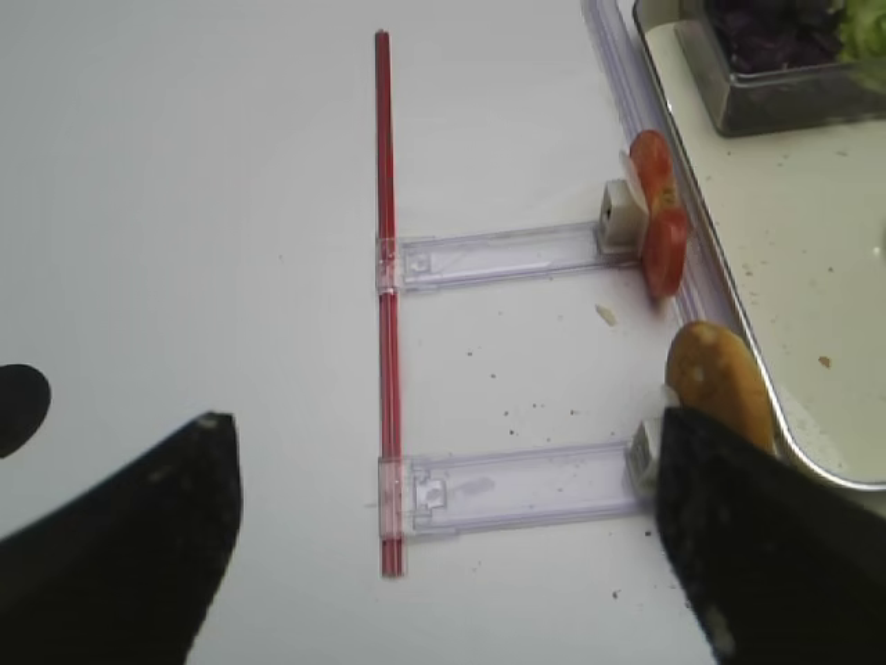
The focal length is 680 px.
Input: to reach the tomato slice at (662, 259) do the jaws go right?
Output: yes
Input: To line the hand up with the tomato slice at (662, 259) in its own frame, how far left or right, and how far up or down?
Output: Right: 10.9 cm and down: 3.4 cm.
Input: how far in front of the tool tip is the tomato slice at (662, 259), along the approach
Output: 21.9 cm.
